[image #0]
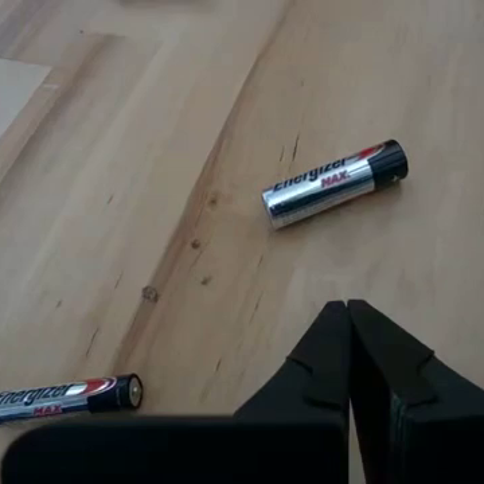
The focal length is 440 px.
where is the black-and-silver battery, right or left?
right
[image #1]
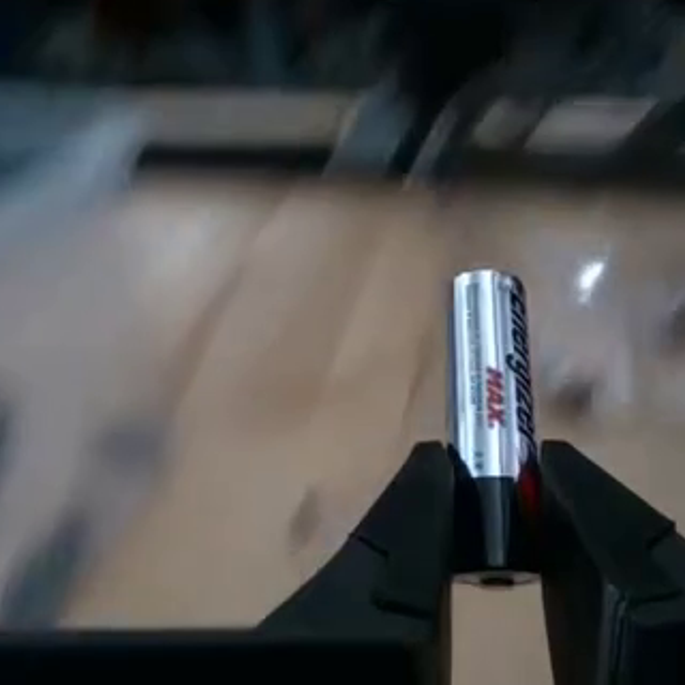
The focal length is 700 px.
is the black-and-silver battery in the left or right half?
right
